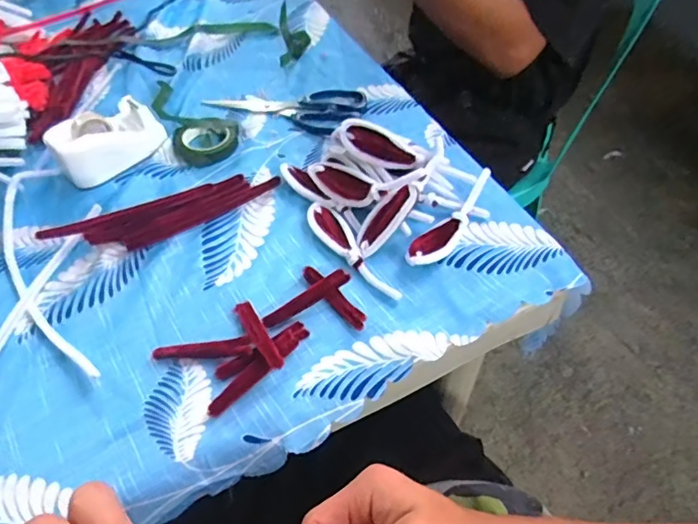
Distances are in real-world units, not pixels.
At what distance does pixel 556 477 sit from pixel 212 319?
84.9 centimetres

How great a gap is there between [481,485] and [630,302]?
2.984 ft

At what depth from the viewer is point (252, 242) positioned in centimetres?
45.6

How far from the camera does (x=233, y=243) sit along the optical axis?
0.456m

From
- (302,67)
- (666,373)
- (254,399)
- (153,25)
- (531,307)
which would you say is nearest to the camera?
(254,399)

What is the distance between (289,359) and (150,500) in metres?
0.127

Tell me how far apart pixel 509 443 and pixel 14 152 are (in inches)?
37.07

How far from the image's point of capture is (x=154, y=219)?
0.458m

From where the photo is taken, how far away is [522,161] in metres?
0.847

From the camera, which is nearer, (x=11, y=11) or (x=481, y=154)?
(x=11, y=11)

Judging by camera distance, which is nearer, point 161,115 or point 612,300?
point 161,115

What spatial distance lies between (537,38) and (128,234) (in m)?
0.511

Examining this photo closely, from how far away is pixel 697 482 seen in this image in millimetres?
954

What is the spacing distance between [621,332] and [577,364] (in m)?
0.150

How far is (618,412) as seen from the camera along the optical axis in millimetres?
1052

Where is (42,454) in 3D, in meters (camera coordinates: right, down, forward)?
(-0.202, 0.128, 0.337)

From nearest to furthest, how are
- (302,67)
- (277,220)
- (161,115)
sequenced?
(277,220)
(161,115)
(302,67)

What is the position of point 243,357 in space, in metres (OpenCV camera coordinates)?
(-0.076, 0.070, 0.368)

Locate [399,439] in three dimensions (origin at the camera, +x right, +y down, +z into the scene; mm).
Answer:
(55, 191, 532)

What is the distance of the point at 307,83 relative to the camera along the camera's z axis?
621 mm

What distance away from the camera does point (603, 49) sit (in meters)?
0.812

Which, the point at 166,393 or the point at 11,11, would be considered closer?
the point at 166,393

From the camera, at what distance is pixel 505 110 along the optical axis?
2.659 ft
